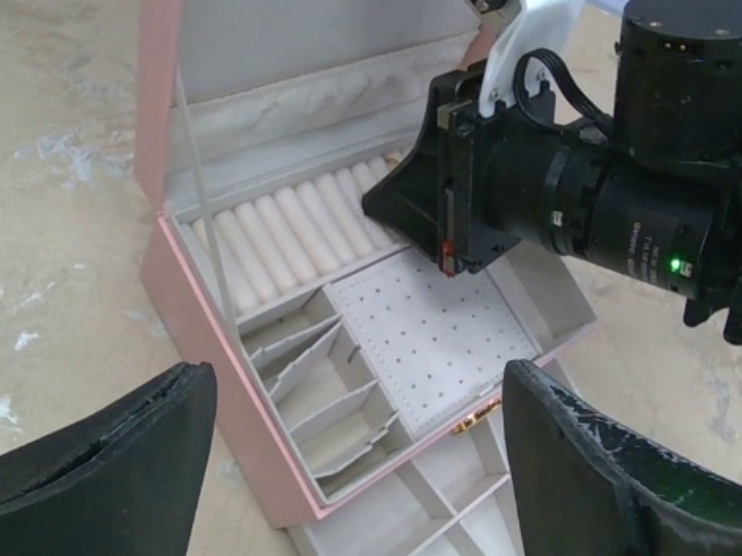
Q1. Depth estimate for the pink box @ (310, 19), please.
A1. 325 millimetres

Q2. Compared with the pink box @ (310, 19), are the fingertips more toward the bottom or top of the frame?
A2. bottom

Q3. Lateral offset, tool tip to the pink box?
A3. left: 31 millimetres

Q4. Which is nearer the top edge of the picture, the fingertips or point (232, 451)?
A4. the fingertips

